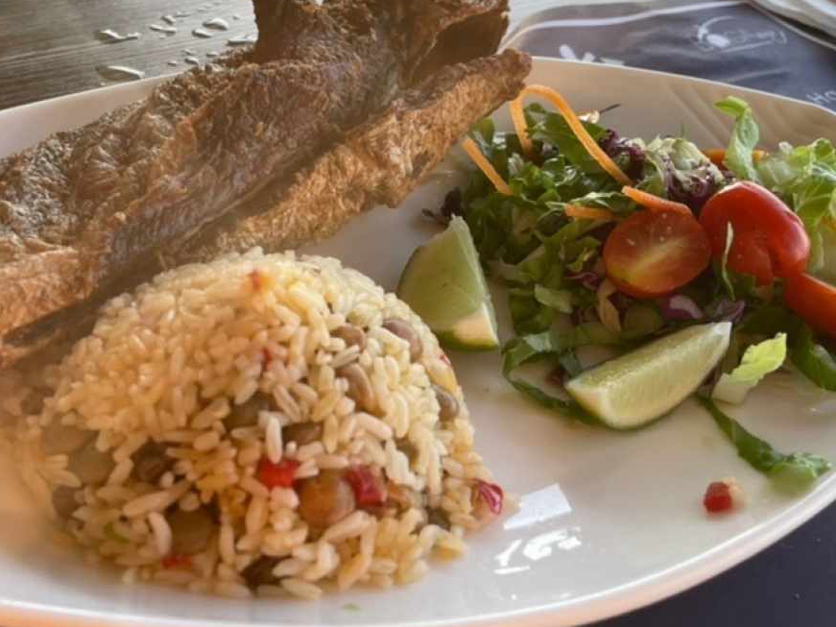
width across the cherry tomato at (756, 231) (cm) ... 2.3
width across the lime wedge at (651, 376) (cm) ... 1.8
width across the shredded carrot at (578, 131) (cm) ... 0.3
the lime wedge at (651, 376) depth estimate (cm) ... 44.2
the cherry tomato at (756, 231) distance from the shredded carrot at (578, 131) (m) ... 0.060
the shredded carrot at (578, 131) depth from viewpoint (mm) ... 505
